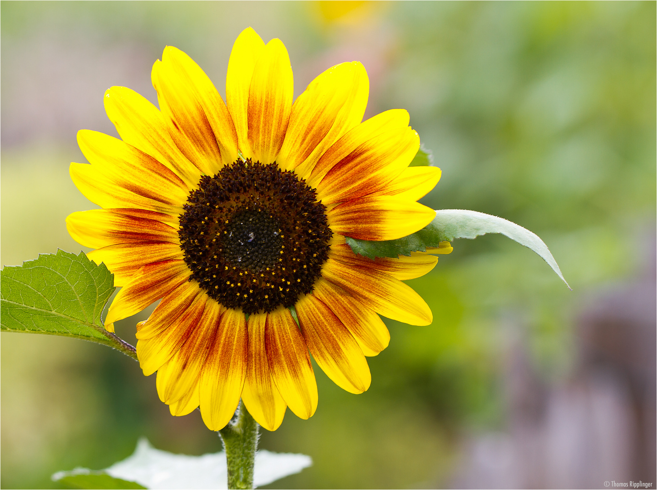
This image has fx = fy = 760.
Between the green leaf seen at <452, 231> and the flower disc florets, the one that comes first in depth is the green leaf.
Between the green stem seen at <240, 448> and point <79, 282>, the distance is 3 inches.
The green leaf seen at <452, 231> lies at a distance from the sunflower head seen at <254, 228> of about 3 inches.
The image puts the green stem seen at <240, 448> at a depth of 10 inches.
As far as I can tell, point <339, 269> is 10 inches from the camera.
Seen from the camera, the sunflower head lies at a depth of 10 inches.
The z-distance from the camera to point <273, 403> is 10 inches.
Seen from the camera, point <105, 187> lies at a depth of 9 inches.
